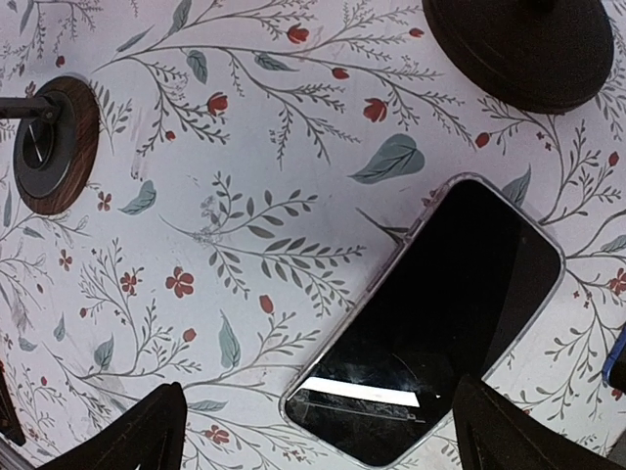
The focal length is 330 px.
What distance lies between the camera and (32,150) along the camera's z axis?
6.27 inches

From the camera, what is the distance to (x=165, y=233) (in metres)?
0.163

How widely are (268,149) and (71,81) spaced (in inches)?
5.77

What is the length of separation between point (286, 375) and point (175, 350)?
0.064 m

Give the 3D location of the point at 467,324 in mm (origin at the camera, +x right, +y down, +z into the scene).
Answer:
(69, 41, 135)

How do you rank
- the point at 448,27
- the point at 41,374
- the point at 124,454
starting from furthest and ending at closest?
1. the point at 41,374
2. the point at 448,27
3. the point at 124,454

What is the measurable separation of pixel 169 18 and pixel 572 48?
220 mm

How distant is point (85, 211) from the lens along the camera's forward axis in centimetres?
17.0

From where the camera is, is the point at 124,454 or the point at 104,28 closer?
the point at 124,454

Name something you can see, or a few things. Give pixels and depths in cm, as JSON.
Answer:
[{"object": "bench", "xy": [245, 196], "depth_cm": 15.5}]

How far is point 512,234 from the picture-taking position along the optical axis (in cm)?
12.9

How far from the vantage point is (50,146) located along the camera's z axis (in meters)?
0.156

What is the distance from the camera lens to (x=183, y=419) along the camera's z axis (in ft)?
0.302

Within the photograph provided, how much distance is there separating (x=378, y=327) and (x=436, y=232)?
0.159 ft

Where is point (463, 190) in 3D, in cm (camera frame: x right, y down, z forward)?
(6.3, -1.8, 13.1)

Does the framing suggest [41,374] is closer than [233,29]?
No

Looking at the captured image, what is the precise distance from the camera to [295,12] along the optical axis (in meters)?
0.145

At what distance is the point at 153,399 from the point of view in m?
0.078
